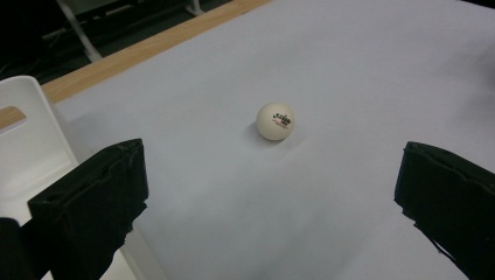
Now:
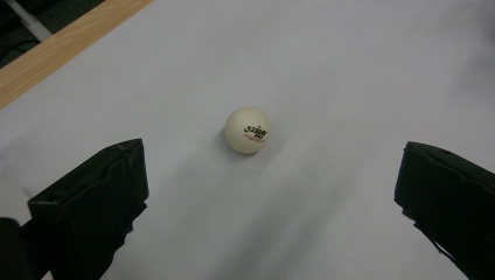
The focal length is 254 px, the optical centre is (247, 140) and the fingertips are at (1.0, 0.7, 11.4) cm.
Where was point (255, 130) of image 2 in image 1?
[282, 117]
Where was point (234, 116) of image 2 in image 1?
[265, 107]
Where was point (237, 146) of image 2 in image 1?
[266, 132]
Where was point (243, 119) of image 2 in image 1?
[272, 109]
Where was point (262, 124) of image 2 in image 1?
[287, 114]
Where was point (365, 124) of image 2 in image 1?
[375, 131]
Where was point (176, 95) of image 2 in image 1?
[217, 96]
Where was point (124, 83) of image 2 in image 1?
[174, 85]
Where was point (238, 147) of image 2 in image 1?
[267, 133]
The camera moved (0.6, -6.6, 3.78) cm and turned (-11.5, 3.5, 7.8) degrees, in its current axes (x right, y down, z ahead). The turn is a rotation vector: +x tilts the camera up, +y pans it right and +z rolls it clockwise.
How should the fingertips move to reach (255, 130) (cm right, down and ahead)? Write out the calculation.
Match in image 1: (282, 117)
Lens distortion: small
With the camera's turn undone = (282, 117) rotated by (11.5, -3.5, -7.8) degrees = (260, 61)
Shift in y = 61 - 130 = -69 px
Pixels from centre = 61 - 140 = -79 px
Depth = (focal length · move down - pixels from centre · move ahead) / shift = (254 · (-6.6) - (-79) · 3.78) / (-69) = (-1676.4 - (-298.62)) / (-69) = -1377.78 / (-69) = 20.0 cm
Right of the camera = (x - centre x) · depth / focal length = (255 - 247) · 20.0 / 254 = 0.6 cm
Down from the camera = (y - centre y) · depth / focal length = (130 - 140) · 20.0 / 254 = -0.8 cm
Offset = (right, down, depth) - fingertips = (0.6, -0.8, 20.0) - (1.0, 0.7, 11.4) = (-0.4, -1.5, 8.6) cm
Would closing now pinch that exact spot? no
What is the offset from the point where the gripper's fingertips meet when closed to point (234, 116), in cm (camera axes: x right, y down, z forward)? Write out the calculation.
Match in image 1: (265, 107)
Lens distortion: small
With the camera's turn undone = (265, 107) rotated by (11.5, -3.5, -7.8) degrees = (242, 52)
Shift in y = 52 - 116 = -64 px
Pixels from centre = 52 - 140 = -88 px
Depth = (focal length · move down - pixels from centre · move ahead) / shift = (254 · (-6.6) - (-88) · 3.78) / (-64) = (-1676.4 - (-332.64)) / (-64) = -1343.76 / (-64) = 21.0 cm
Right of the camera = (x - centre x) · depth / focal length = (234 - 247) · 21.0 / 254 = -1.1 cm
Down from the camera = (y - centre y) · depth / focal length = (116 - 140) · 21.0 / 254 = -2.0 cm
Offset = (right, down, depth) - fingertips = (-1.1, -2.0, 21.0) - (1.0, 0.7, 11.4) = (-2.1, -2.7, 9.6) cm
Would closing now pinch that exact spot? no
